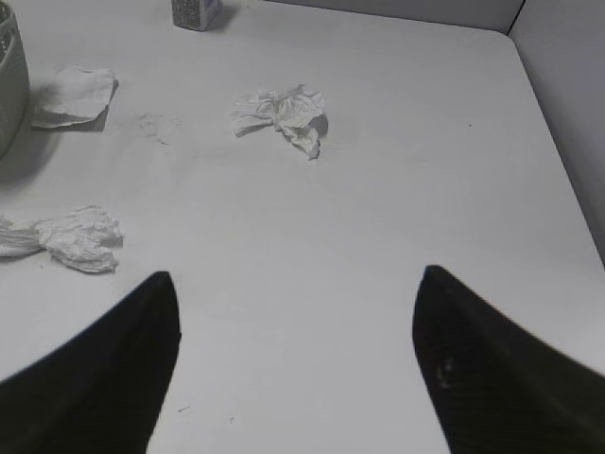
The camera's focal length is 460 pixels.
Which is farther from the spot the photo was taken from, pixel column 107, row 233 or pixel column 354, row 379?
pixel column 107, row 233
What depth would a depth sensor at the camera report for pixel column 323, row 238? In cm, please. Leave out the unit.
38.3
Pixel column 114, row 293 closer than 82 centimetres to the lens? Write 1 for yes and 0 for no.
1
